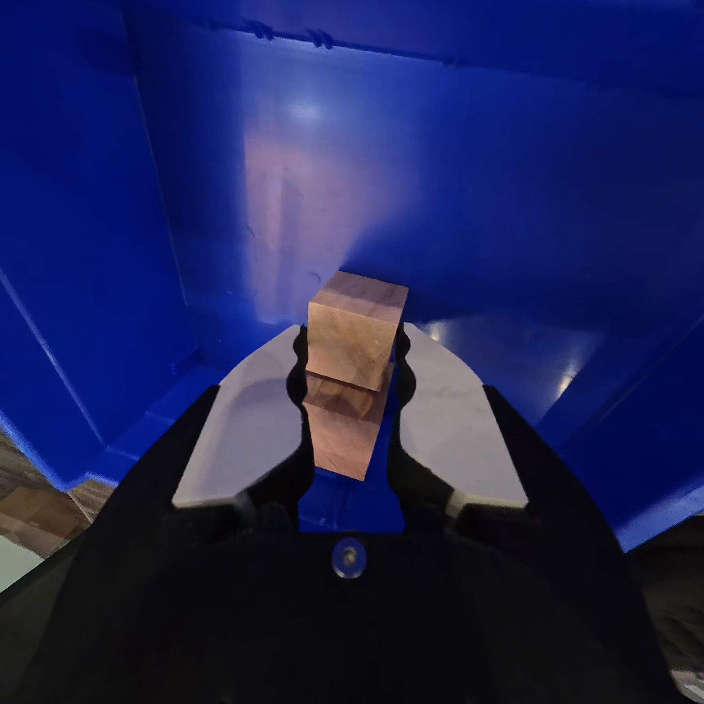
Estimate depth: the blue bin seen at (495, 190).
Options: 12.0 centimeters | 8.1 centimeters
12.0 centimeters
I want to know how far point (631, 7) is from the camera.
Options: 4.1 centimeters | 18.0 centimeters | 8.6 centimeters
8.6 centimeters
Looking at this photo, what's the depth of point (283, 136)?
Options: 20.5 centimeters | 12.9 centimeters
12.9 centimeters
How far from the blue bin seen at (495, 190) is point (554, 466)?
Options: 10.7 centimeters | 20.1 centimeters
10.7 centimeters
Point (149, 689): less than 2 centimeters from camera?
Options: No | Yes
No
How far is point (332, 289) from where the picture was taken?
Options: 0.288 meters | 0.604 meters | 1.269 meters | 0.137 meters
0.137 meters
